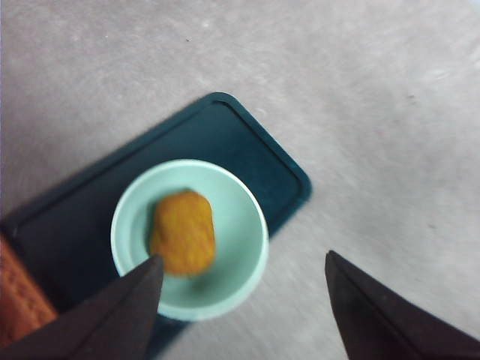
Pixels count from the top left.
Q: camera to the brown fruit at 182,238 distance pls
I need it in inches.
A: 11.0in
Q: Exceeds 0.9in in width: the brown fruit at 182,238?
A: yes
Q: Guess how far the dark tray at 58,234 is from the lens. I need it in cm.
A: 28.5cm
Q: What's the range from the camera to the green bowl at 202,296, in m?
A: 0.273m
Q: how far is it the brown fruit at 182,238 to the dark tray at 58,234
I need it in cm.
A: 10.4cm
